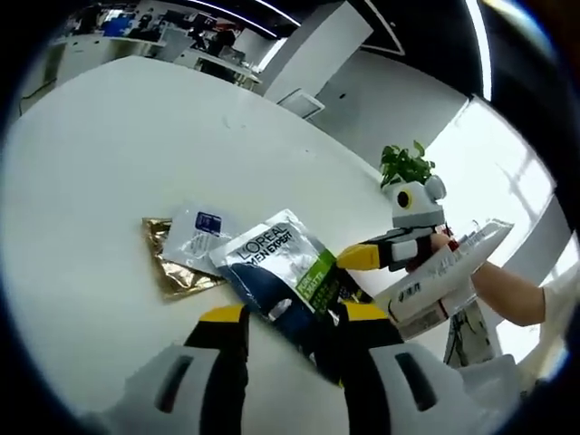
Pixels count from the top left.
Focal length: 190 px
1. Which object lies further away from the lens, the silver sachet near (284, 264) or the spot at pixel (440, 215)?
The spot at pixel (440, 215) is farther.
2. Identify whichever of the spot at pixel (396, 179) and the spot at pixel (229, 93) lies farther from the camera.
That would be the spot at pixel (396, 179).
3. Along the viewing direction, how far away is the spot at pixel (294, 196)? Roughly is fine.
Estimated at 28 centimeters.
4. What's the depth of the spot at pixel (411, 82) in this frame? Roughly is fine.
Estimated at 195 centimeters.
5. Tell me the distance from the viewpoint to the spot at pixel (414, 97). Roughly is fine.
The spot at pixel (414, 97) sits about 196 centimeters away.
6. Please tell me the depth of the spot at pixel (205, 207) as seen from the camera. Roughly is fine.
Around 16 centimeters.
